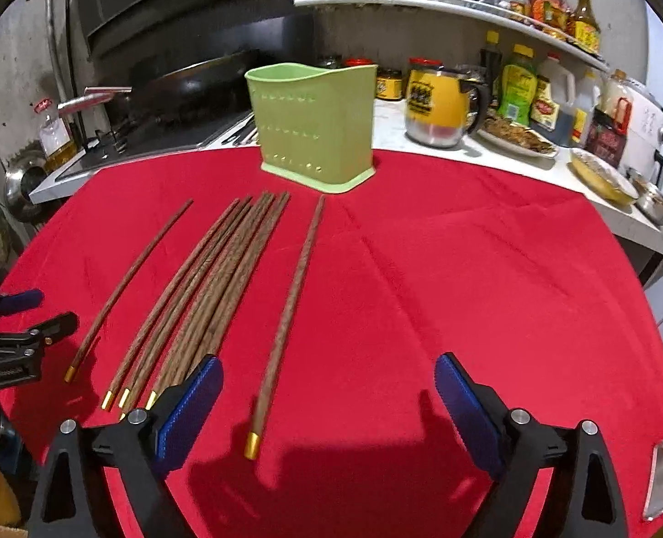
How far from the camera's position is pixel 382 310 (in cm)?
19.4

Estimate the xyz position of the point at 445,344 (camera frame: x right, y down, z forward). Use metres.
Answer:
(0.076, 0.050, 0.173)

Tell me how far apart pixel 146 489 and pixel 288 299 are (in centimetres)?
16.5

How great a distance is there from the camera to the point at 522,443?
0.170ft

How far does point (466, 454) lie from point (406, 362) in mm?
71

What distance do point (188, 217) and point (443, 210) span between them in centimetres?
27.9

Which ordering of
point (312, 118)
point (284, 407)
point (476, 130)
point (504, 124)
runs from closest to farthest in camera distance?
point (284, 407)
point (312, 118)
point (476, 130)
point (504, 124)

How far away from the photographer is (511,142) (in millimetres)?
393

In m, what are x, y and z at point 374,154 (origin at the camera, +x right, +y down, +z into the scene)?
(0.059, -0.158, 0.364)

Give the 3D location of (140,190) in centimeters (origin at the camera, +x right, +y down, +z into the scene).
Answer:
(-29.6, -12.5, 35.1)

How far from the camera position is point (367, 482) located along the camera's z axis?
0.383 ft

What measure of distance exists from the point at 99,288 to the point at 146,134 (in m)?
0.596

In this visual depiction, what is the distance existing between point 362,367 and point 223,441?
0.319 feet

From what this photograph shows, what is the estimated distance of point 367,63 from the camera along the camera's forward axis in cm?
57.3

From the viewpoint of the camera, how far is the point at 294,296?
0.661ft

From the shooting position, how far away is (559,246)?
0.233 metres

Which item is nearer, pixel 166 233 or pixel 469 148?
pixel 166 233

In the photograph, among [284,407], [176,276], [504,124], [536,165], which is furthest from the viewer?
[504,124]

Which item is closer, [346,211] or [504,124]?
[346,211]

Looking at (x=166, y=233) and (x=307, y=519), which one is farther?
(x=166, y=233)

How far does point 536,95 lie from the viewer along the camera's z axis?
1.589 feet

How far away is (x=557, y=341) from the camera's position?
0.533ft

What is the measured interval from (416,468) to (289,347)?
11.0 cm
